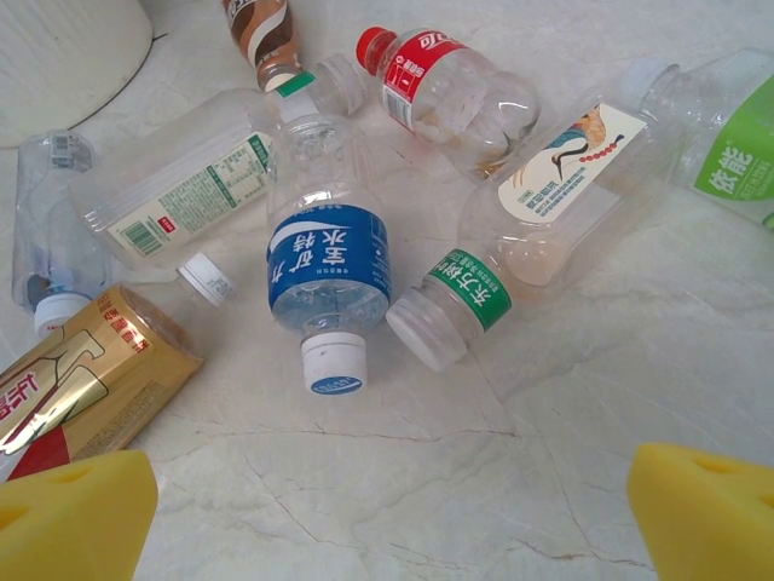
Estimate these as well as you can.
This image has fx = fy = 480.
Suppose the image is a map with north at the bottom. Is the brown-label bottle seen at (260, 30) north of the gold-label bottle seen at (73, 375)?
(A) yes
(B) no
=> (B) no
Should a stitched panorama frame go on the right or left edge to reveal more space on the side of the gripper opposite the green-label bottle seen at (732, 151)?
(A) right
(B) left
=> (B) left
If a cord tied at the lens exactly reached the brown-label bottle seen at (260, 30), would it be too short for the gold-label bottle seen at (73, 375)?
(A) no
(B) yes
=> (A) no
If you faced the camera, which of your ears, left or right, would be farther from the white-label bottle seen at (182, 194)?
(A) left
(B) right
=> (A) left
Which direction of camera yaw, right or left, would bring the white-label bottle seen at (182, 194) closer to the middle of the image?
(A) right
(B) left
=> (B) left
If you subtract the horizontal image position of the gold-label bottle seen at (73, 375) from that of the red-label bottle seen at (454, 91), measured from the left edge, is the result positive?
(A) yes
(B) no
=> (A) yes
